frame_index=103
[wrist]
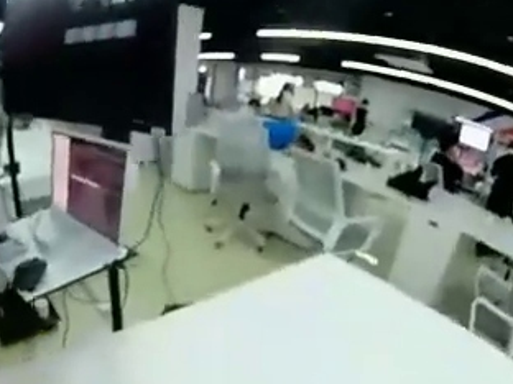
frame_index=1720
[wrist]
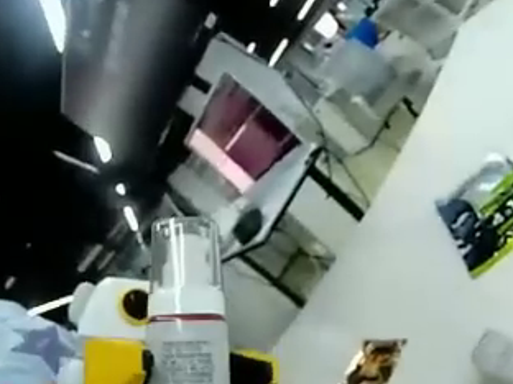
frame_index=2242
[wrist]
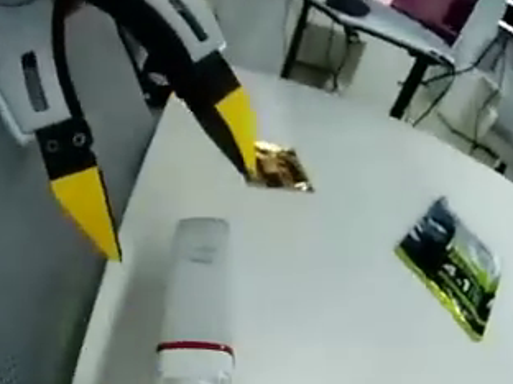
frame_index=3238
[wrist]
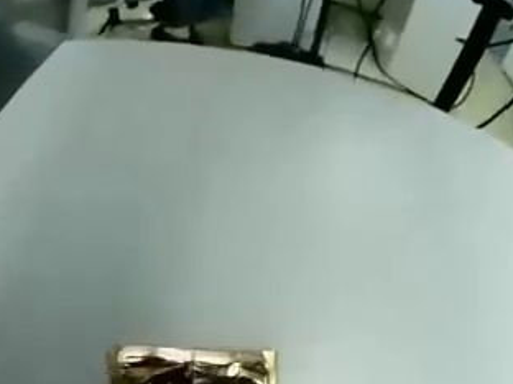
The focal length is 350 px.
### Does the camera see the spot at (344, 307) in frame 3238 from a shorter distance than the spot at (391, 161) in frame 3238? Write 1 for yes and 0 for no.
1

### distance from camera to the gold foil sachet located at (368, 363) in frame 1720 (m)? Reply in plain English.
Relative to the camera, the gold foil sachet located at (368, 363) in frame 1720 sits at a depth of 0.3 m.

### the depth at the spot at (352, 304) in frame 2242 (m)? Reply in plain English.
The spot at (352, 304) in frame 2242 is at a depth of 0.2 m.

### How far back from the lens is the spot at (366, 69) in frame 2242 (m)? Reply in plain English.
The estimated depth of the spot at (366, 69) in frame 2242 from the camera is 1.8 m.

